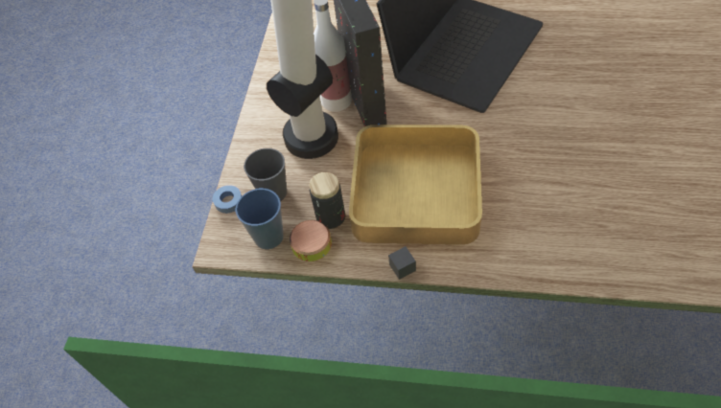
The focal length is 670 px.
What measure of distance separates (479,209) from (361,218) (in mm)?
254

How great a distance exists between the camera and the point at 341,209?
1.392 meters

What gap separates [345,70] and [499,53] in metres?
0.415

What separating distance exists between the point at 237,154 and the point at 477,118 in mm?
575

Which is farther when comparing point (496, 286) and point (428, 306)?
point (428, 306)

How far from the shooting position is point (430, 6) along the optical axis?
168.7cm

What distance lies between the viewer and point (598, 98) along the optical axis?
157.9cm

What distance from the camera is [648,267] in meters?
1.314

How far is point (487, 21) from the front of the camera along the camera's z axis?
174.8 centimetres

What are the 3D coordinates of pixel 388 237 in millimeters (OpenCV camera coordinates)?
(58, 68, 1375)

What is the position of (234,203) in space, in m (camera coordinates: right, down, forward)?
(-0.276, -0.001, 1.464)

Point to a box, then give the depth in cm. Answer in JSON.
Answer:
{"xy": [360, 50], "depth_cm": 137.6}

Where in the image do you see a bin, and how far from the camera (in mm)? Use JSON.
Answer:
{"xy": [416, 185], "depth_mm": 1472}

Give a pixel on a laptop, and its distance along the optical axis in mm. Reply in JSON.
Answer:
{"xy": [451, 36], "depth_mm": 1724}

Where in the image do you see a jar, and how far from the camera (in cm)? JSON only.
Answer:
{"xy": [327, 199], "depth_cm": 133.9}

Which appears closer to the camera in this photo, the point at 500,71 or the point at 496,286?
the point at 496,286

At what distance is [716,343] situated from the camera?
6.990 ft

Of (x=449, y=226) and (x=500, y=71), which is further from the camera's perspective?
(x=500, y=71)

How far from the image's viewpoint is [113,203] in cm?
265.6

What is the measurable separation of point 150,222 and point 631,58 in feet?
5.952

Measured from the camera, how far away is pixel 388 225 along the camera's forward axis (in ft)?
4.414
